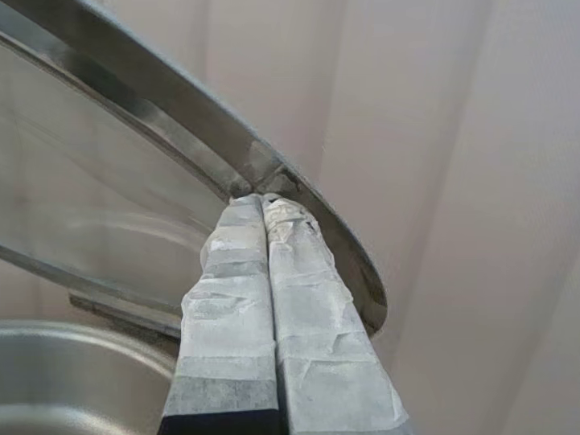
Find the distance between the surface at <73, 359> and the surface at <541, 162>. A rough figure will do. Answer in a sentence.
Going straight from the surface at <73, 359> to the surface at <541, 162> covers 32 cm.

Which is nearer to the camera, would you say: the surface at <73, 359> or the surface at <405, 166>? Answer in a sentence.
Between the surface at <73, 359> and the surface at <405, 166>, the one closer to the camera is the surface at <405, 166>.

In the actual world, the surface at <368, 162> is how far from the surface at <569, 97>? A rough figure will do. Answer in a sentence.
The direct distance between the surface at <368, 162> and the surface at <569, 97> works out to 10 cm.

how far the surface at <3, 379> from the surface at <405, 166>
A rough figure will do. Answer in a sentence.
Measured point to point, the surface at <3, 379> and the surface at <405, 166> are 31 cm apart.

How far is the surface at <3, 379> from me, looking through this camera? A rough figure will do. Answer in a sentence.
The camera sees the surface at <3, 379> at a depth of 35 cm.

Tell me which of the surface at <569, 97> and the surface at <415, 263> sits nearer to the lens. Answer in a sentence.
Out of the surface at <569, 97> and the surface at <415, 263>, closest to the camera is the surface at <569, 97>.

